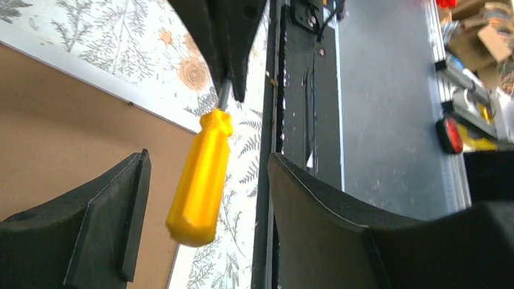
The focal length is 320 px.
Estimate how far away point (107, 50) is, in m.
0.32
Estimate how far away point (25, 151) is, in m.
0.24
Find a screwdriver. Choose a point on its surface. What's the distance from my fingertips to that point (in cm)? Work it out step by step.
Where the fingertips would meet: pixel (209, 156), depth ≈ 14.9 cm
Screwdriver: pixel (194, 210), depth ≈ 10.9 cm
Forward = object depth − fingertip depth = 10.9 − 14.9 = -4.0 cm
Right of the fingertips ≈ -0.5 cm
Down from the fingertips ≈ 1.4 cm
Total distance = √(forward² + right² + down²) = √((-4.0)² + (-0.5)² + 1.4²) = 4.3 cm
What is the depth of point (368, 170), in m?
0.52
